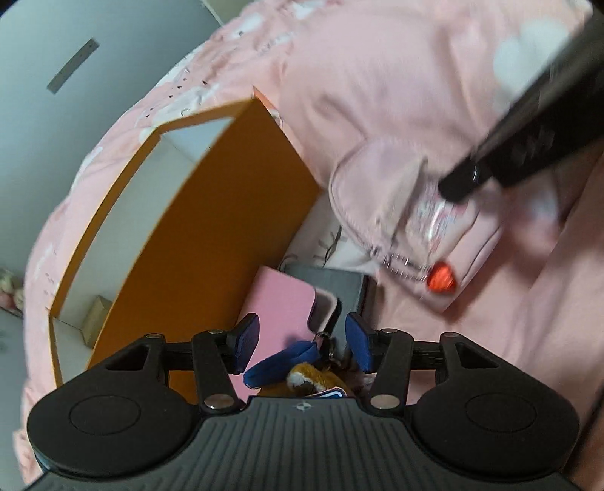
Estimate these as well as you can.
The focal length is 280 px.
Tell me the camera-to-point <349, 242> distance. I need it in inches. Around 9.9 inches
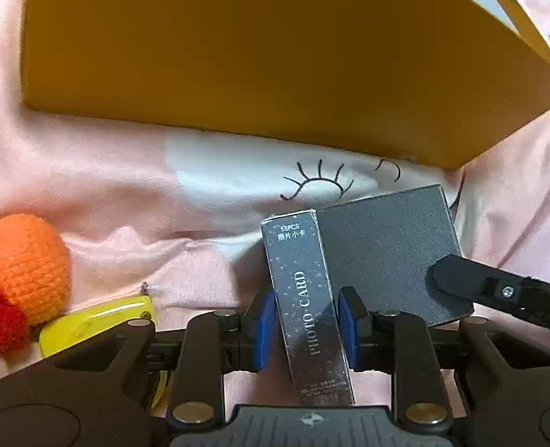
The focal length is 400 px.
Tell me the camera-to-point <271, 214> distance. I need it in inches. Around 7.9 inches
